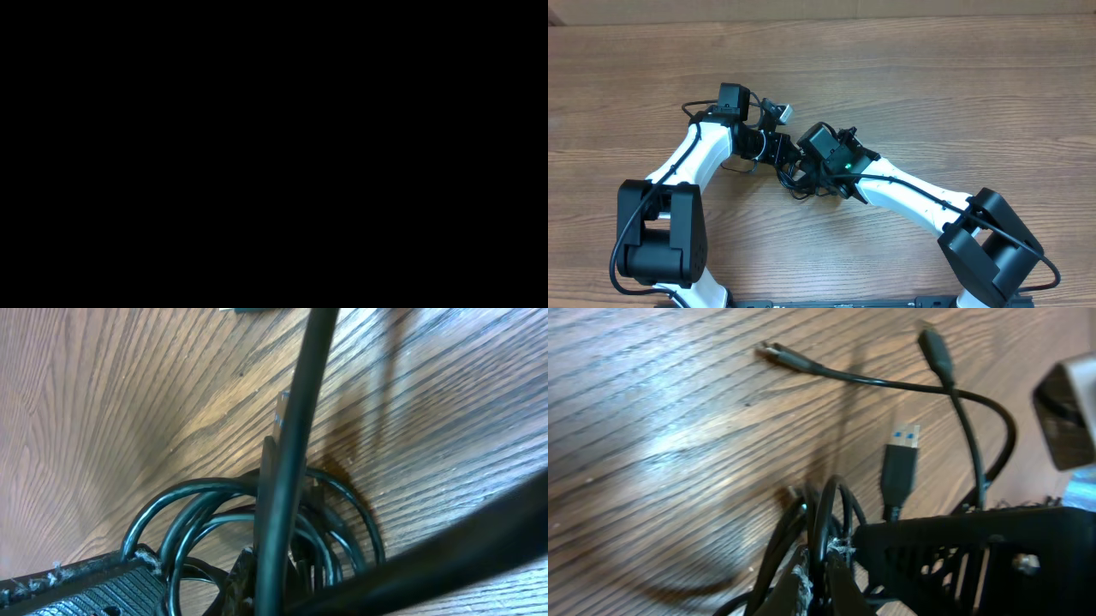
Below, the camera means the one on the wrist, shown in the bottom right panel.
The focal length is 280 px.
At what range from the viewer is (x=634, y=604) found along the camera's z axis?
0.399 ft

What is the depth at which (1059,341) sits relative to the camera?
498 millimetres

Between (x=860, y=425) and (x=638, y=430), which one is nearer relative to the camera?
(x=638, y=430)

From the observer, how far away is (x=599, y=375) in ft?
0.361

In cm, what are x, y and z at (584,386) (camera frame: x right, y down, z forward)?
(-9.3, -3.0, 10.8)

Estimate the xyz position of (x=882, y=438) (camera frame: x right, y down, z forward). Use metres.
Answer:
(0.046, -0.019, 0.217)

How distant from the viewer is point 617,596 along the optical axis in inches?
4.64

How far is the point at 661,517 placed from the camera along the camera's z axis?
0.126 meters

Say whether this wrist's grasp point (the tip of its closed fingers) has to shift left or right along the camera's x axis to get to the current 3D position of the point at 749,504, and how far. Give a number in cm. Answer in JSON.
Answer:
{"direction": "left", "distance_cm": 4.0}

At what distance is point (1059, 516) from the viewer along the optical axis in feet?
0.275

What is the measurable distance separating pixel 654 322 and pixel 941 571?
6.26 inches

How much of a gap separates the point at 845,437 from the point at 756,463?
0.067 meters

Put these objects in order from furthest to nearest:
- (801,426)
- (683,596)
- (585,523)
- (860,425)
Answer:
(860,425)
(801,426)
(683,596)
(585,523)

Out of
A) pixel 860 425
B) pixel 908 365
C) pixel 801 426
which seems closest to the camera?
pixel 801 426

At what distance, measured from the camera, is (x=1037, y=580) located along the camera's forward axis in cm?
8.6

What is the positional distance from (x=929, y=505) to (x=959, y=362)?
151 mm

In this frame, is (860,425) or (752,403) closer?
(752,403)

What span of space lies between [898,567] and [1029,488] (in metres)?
0.441

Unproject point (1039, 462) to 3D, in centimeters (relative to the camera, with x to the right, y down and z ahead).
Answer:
(36.5, 0.1, 46.4)

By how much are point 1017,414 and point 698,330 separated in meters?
0.427

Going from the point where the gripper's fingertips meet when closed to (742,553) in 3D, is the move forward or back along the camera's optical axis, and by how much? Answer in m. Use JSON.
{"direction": "forward", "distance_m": 0.056}

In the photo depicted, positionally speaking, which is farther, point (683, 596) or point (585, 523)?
point (683, 596)

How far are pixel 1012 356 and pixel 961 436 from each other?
177mm

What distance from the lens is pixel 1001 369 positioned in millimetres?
350

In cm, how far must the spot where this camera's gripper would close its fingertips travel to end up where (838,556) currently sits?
1.3

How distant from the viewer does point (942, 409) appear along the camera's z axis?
27.0 cm

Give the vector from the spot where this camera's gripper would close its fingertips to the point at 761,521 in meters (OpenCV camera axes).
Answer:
(-0.034, 0.000, 0.062)
